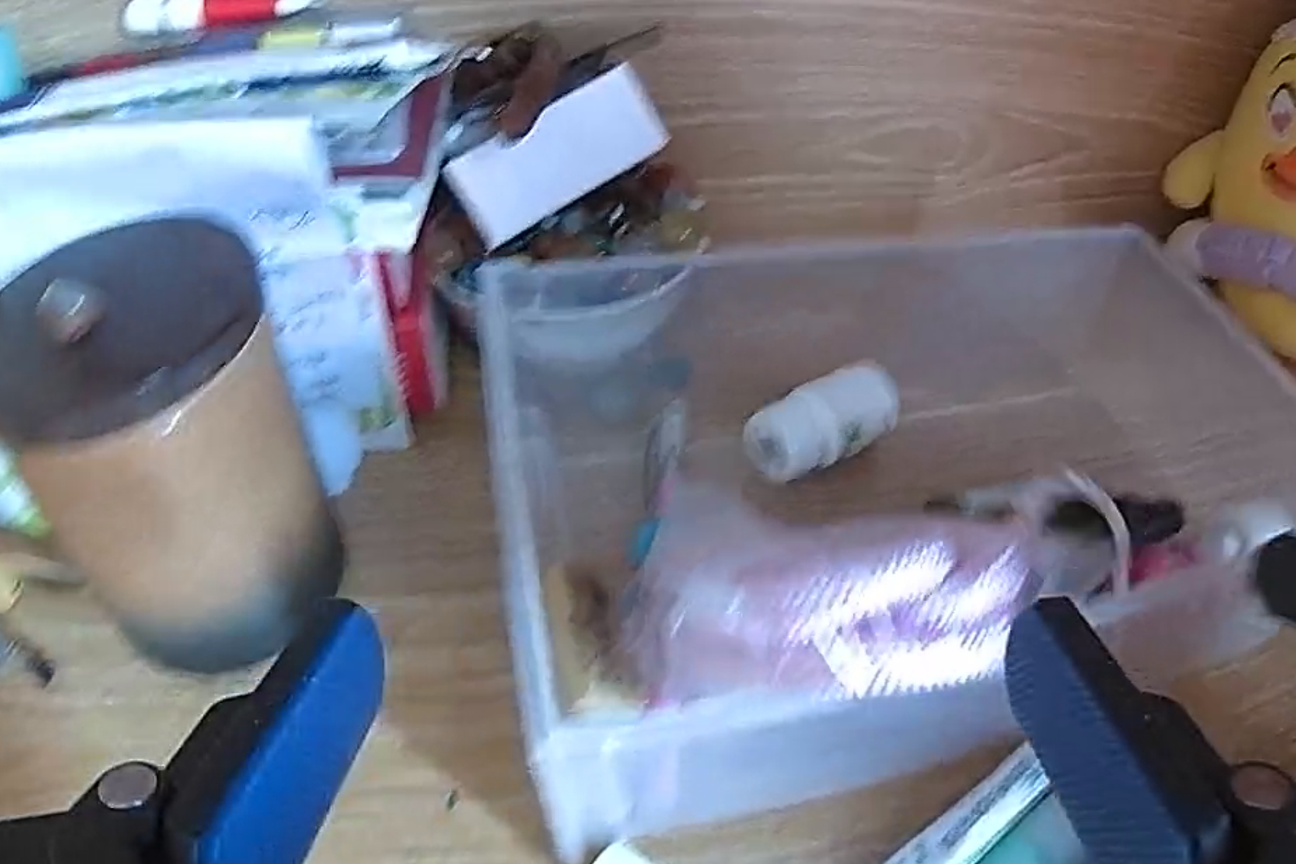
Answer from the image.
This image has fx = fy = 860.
Asked to hand over the right-hand one of the two as seen in the picture, which would you give, the white pill bottle at (821, 426) or the brown lidded mug?
A: the white pill bottle
B: the brown lidded mug
A: the white pill bottle
A speaker who always confuses left and right asks for 'the right one' of the white pill bottle at (821, 426) and the brown lidded mug in this picture. Which do they actually want, the brown lidded mug or the white pill bottle at (821, 426)?
A: the white pill bottle
B: the brown lidded mug
B: the brown lidded mug
